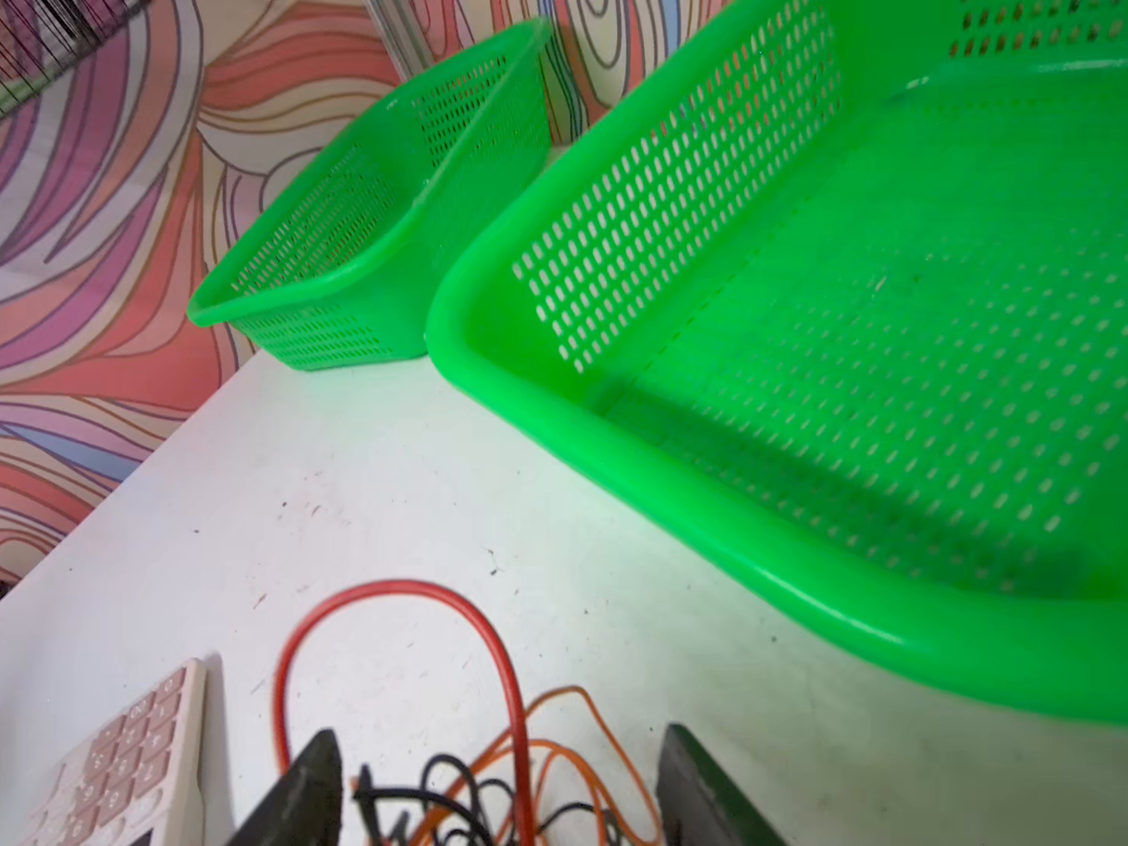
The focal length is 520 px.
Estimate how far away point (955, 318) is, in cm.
22.1
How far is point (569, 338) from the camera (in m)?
0.280
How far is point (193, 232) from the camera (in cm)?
57.3
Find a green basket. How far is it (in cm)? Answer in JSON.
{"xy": [323, 283], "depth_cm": 32.9}
